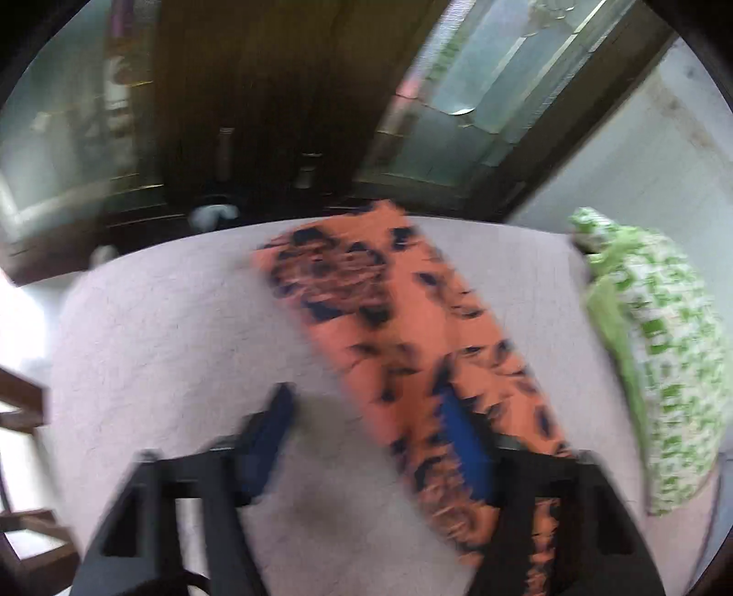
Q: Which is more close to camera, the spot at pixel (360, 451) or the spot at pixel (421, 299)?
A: the spot at pixel (360, 451)
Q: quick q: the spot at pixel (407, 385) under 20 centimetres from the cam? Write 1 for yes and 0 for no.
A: 1
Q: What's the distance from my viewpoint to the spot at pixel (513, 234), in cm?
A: around 30.7 centimetres
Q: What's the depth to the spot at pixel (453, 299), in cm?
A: around 19.3 centimetres
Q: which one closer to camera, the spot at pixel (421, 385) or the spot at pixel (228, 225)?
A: the spot at pixel (421, 385)
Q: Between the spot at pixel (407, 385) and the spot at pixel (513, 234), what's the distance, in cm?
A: around 26.5 centimetres
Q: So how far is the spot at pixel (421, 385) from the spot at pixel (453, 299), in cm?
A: around 7.1 centimetres
